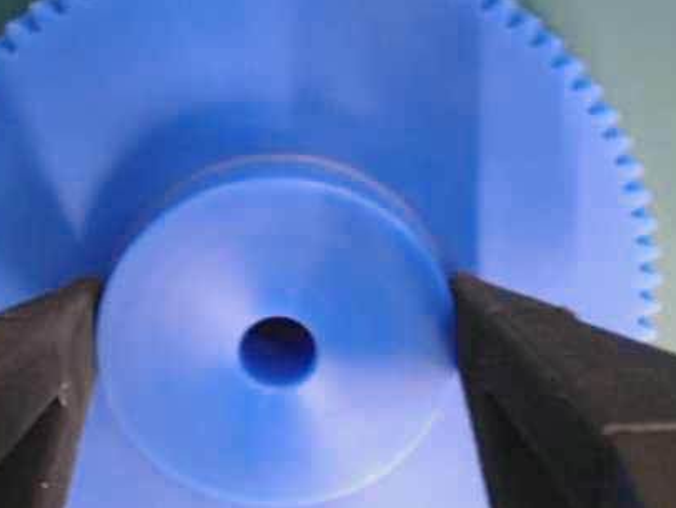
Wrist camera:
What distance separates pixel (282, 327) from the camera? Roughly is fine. The range from the camera to pixel (282, 327) is 17 centimeters.
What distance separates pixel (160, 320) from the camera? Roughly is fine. The range from the camera to pixel (160, 320) is 16 centimeters.
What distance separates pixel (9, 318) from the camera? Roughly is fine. The range from the camera to pixel (9, 318) is 14 centimeters.
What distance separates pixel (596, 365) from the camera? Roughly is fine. The range from the camera to pixel (596, 365) is 12 centimeters.
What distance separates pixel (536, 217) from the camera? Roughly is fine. The range from the camera to pixel (536, 217) is 17 centimeters.
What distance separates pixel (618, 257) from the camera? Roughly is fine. The range from the camera to pixel (618, 257) is 17 centimeters.
